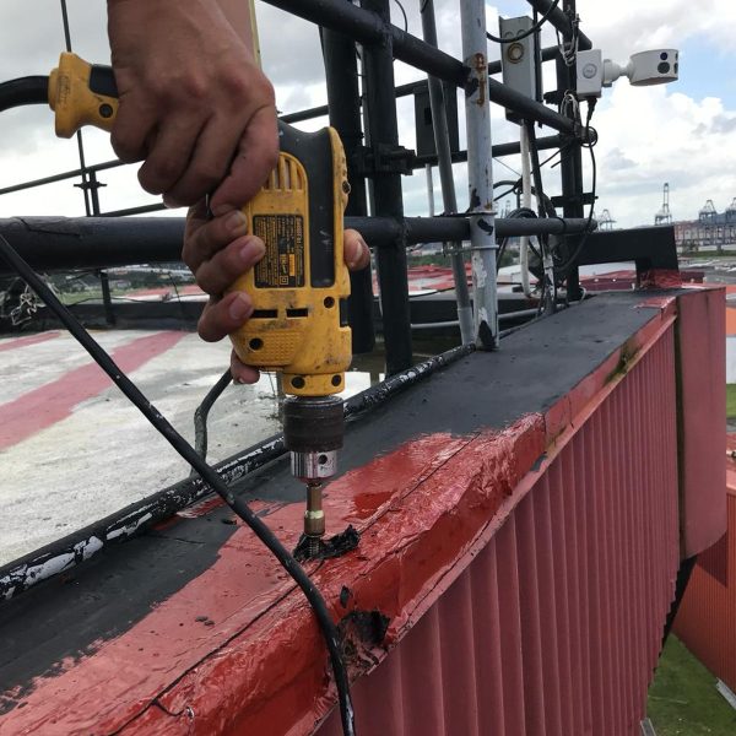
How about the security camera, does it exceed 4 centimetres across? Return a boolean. True
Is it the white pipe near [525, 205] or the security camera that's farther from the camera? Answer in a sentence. Of the white pipe near [525, 205] and the security camera, the more remote from the camera is the security camera.
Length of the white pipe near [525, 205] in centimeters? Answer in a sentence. Lengthwise, the white pipe near [525, 205] comes in at around 44 centimetres.
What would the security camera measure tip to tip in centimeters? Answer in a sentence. Tip to tip, the security camera measures about 31 centimetres.
